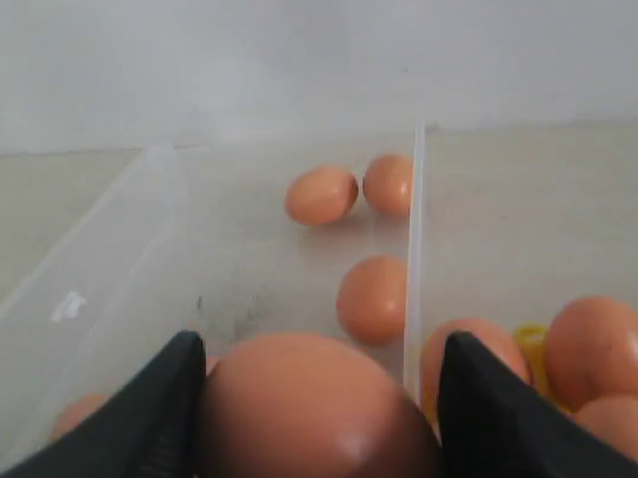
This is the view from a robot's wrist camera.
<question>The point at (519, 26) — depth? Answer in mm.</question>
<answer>453 millimetres</answer>
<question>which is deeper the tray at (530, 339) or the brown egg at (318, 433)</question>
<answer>the tray</answer>
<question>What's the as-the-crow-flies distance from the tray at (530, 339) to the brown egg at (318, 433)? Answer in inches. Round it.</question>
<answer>7 inches</answer>
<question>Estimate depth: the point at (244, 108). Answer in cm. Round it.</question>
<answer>61 centimetres</answer>
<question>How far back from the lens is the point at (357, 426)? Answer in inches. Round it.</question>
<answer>4 inches</answer>
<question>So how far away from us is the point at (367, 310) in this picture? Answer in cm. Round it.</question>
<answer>29 centimetres</answer>
